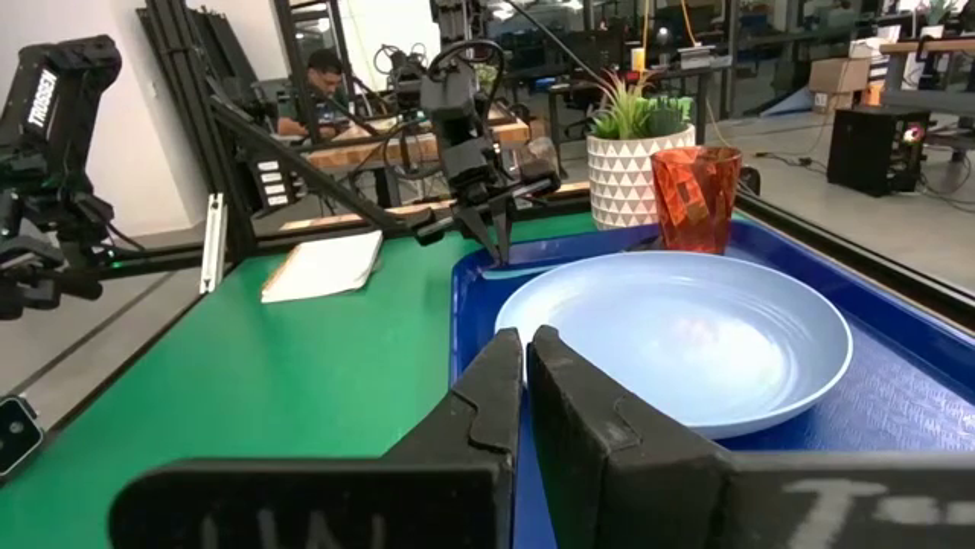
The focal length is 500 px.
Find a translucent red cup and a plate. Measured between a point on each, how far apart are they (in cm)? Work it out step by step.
Translucent red cup: at (695, 170), depth ≈ 49.2 cm
Plate: at (712, 334), depth ≈ 39.9 cm
Offset across the image ≈ 15.4 cm
Depth offset = 49.2 − 39.9 = 9.3 cm
Total distance = √(offset across the image² + depth offset²) = √(15.4² + 9.3²) = 18.0 cm
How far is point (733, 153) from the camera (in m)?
0.50
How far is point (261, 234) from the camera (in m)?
0.78
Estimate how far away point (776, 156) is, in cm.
393.9
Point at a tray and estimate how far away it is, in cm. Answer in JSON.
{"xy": [899, 406], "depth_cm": 30.6}
